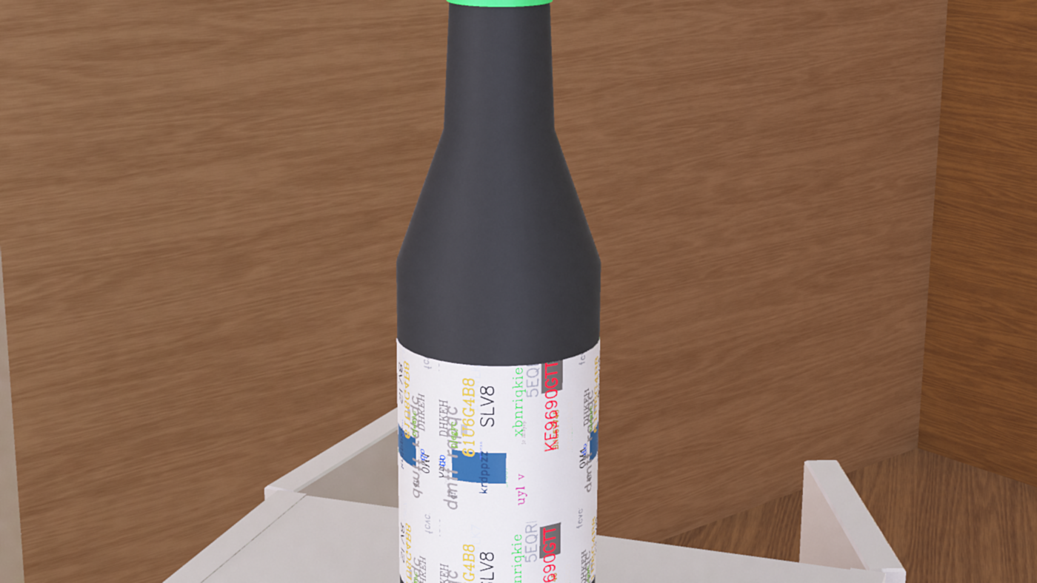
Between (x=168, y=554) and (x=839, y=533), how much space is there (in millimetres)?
2587

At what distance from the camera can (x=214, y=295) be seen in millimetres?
3129

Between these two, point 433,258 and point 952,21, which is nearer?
point 433,258

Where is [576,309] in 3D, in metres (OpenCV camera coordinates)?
(0.017, 0.005, 0.532)

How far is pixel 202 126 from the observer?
9.992 ft

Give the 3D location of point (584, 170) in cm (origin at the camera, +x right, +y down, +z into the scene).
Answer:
(12.9, -23.5, 363.4)

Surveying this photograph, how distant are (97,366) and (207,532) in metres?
0.389

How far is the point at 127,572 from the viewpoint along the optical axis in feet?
10.268

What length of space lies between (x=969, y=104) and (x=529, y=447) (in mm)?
3919

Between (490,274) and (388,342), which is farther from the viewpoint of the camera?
(388,342)

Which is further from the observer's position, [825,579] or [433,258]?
[825,579]

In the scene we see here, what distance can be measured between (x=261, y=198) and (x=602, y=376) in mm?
936

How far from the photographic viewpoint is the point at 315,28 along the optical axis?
3.151m

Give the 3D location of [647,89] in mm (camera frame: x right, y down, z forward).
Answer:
(254, -401, 3700)

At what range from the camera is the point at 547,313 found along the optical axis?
525mm

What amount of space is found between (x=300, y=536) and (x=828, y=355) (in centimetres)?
365.1

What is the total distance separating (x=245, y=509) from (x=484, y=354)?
9.195ft

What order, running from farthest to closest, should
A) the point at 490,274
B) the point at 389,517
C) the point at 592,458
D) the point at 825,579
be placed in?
the point at 389,517 > the point at 825,579 > the point at 592,458 > the point at 490,274

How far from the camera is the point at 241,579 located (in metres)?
0.662

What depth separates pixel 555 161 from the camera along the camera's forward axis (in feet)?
1.742

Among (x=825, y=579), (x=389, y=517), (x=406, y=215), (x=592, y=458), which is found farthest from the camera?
(x=406, y=215)

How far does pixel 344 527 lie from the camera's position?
0.707 meters

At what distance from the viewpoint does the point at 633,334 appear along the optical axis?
3823 millimetres
